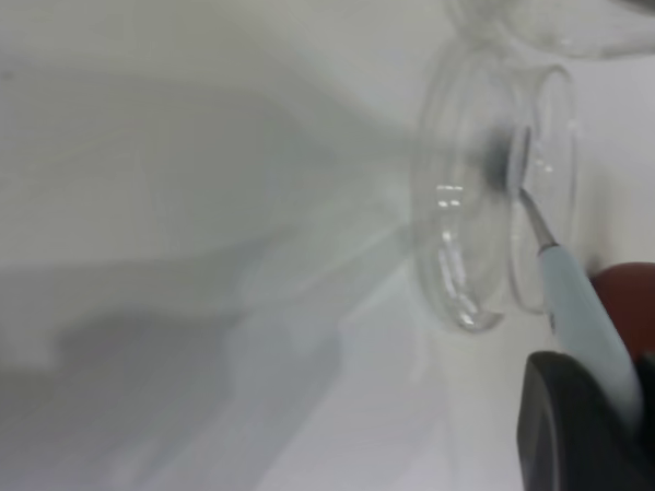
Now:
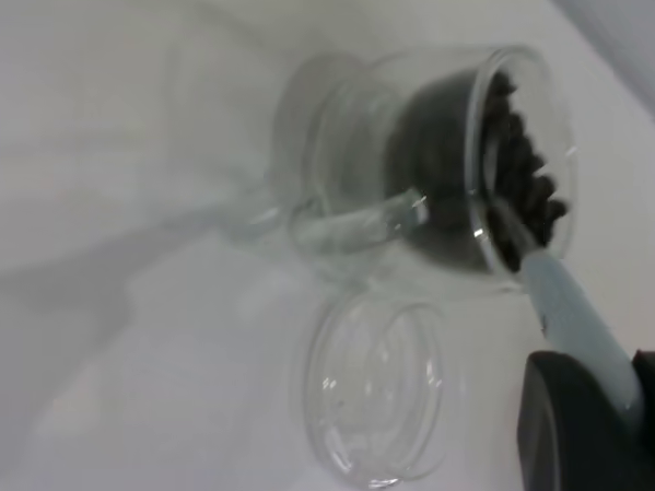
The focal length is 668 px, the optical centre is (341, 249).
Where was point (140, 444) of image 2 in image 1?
[235, 179]
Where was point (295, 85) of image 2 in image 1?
out of view
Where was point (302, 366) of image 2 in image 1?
[415, 137]
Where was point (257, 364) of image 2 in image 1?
[373, 111]
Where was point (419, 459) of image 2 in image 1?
[501, 305]
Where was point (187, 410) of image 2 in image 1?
[294, 147]
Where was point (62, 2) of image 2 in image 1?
out of view
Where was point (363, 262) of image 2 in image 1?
[479, 15]
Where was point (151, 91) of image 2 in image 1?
out of view
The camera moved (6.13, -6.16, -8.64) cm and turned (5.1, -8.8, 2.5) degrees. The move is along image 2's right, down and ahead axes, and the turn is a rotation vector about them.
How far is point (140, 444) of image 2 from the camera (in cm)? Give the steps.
Match in image 1: (235, 179)
Lens distortion: small
Corrected for the turn = (235, 179) rotated by (-5.1, 8.8, -2.5) degrees = (337, 242)
Parallax in y = 242 − 444 = -202 px
Pixels from centre = 242 − 249 = -7 px
Depth = (focal length × move down − pixels from centre × move ahead) / parallax = (668 × (-6.16) − (-7) × (-8.64)) / (-202) = (-4114.88 − 60.48) / (-202) = -4175.36 / (-202) = 20.7 cm
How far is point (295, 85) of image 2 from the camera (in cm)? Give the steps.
Match in image 1: out of view, so can't triangulate
Depth ≈ 26.0 cm
